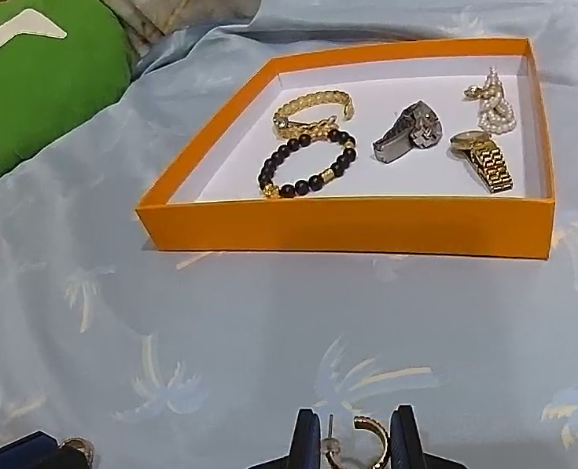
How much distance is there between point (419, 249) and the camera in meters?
0.207

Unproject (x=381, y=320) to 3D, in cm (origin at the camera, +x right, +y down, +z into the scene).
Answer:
(3.6, 3.4, 18.7)

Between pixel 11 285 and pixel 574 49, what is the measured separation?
1.439 ft

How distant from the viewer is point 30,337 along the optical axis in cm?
24.8

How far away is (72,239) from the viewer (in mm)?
318

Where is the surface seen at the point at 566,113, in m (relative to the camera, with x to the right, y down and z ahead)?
(0.174, -0.084, 0.271)

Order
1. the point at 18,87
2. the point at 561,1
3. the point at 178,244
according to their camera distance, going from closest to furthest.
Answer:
the point at 178,244
the point at 561,1
the point at 18,87

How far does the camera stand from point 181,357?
0.202 metres

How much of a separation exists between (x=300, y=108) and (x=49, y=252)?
8.34 inches

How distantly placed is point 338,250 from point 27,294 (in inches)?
8.07

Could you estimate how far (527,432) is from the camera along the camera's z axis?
0.131 meters

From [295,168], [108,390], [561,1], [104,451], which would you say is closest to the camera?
[104,451]

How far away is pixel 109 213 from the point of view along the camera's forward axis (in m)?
0.328

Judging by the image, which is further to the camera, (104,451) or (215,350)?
(215,350)

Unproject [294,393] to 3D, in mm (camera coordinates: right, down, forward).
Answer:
(1, 58, 172)

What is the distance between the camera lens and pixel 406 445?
97 millimetres

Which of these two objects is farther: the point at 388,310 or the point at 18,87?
the point at 18,87

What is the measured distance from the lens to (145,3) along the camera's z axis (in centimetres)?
57.4

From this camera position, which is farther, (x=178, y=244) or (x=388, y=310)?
(x=178, y=244)

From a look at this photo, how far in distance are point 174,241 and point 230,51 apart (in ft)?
0.977

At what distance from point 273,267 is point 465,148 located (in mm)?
121

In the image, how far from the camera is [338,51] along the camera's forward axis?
0.369 metres

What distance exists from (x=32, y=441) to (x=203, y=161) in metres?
0.199
